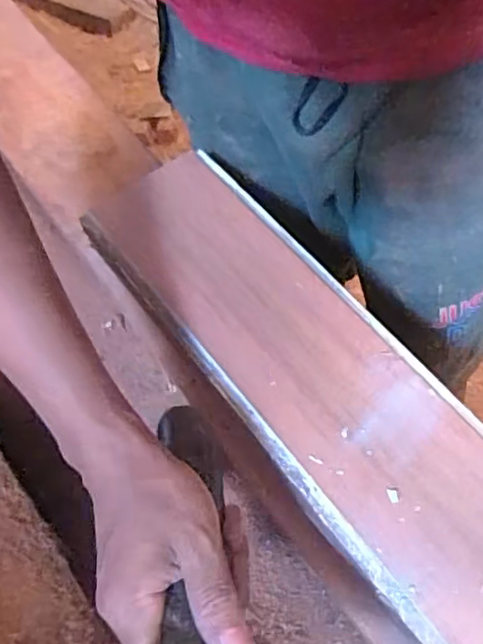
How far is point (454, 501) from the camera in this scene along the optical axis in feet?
1.251

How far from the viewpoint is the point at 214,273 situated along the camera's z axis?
1.716ft

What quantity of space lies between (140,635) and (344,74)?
0.437m

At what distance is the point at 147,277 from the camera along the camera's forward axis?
53.1 cm

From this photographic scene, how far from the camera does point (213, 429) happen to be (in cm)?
50.7

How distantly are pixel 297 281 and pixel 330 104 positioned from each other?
15.3 cm

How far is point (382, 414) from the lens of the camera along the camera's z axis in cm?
42.4

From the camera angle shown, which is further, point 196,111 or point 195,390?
point 196,111

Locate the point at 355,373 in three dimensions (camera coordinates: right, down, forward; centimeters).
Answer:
(8.5, 3.8, 44.8)

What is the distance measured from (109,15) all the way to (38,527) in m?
2.664

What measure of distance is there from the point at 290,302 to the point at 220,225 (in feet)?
0.349

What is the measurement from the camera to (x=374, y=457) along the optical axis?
1.325ft

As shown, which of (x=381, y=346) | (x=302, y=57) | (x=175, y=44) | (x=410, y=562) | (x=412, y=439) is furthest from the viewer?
(x=175, y=44)

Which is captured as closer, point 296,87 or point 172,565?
point 172,565

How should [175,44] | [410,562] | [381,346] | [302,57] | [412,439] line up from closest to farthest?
[410,562], [412,439], [381,346], [302,57], [175,44]

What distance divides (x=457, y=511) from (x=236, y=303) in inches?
9.25

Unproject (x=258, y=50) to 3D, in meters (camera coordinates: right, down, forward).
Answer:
(0.017, -0.211, 0.531)

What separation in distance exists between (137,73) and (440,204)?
6.592 feet

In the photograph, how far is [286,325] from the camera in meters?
0.483

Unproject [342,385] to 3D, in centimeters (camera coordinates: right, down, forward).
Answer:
(7.5, 4.7, 44.3)

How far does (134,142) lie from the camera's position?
0.739 m

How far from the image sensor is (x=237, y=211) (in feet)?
1.854

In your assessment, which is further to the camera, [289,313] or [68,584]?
[289,313]
